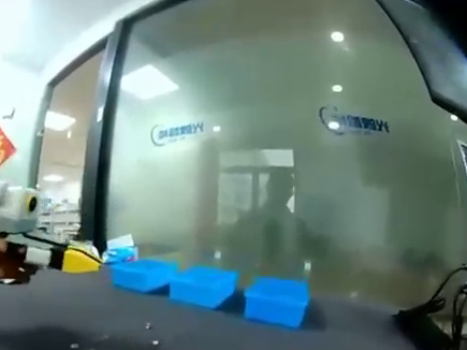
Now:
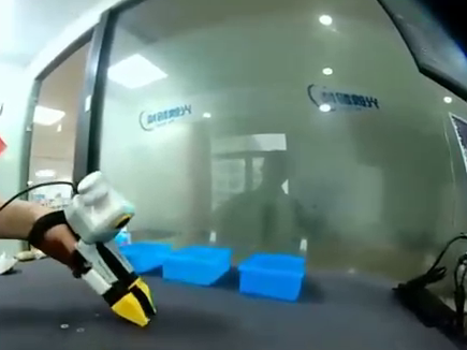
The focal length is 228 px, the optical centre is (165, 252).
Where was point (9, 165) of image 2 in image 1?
[18, 169]
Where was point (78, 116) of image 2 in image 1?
[90, 125]
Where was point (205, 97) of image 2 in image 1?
[216, 113]
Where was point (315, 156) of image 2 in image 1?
[322, 177]
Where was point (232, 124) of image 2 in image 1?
[241, 140]
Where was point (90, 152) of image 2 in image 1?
[101, 162]
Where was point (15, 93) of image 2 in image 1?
[27, 97]
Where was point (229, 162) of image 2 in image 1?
[236, 177]
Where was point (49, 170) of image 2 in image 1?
[58, 175]
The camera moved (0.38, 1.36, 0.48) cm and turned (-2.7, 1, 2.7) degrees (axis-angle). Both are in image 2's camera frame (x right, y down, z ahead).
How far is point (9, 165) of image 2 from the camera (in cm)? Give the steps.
In image 1: (18, 169)
Lens distortion: too large to triangulate
Depth by eye ~ 138.8 cm
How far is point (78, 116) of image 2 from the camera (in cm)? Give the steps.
In image 1: (90, 125)
Lens distortion: too large to triangulate
Depth by eye ~ 96.0 cm
